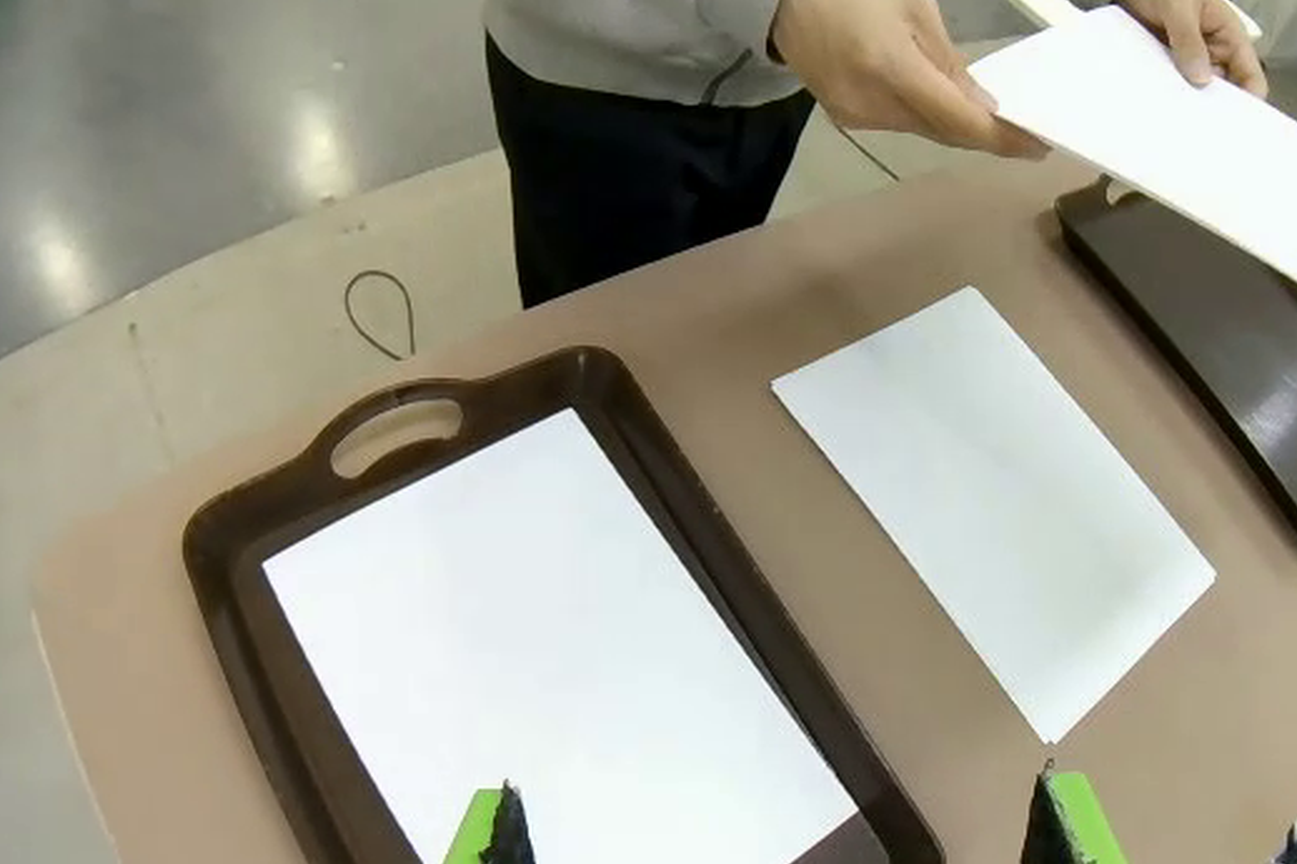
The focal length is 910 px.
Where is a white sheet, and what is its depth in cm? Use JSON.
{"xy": [1035, 532], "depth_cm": 60.1}
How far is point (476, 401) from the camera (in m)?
0.53
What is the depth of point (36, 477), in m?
1.29
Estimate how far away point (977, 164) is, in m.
0.77
